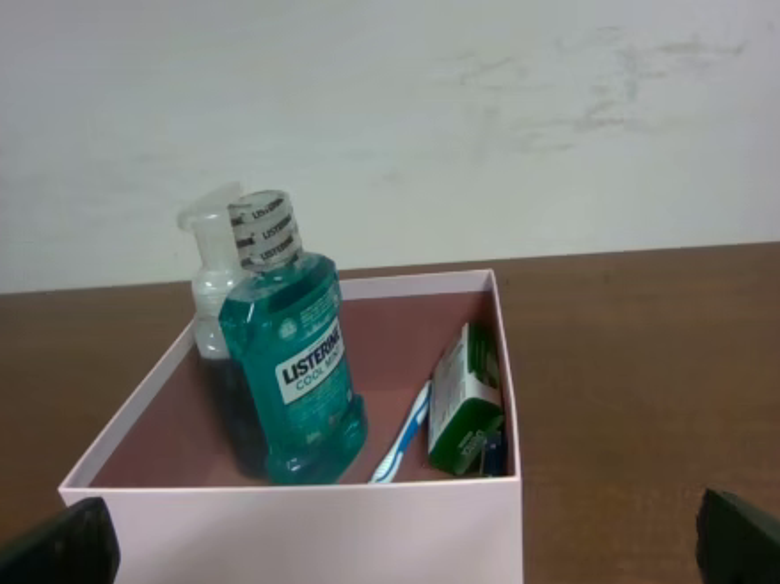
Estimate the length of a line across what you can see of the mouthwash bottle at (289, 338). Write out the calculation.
Physical span ≈ 6.1 cm
Edges: (230, 350), (339, 328)
Span in the image = √((339 - 230)² + (350 - 328)²) = 111 px
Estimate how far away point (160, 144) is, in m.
0.61
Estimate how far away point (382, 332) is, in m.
0.41
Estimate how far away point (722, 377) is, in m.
0.40
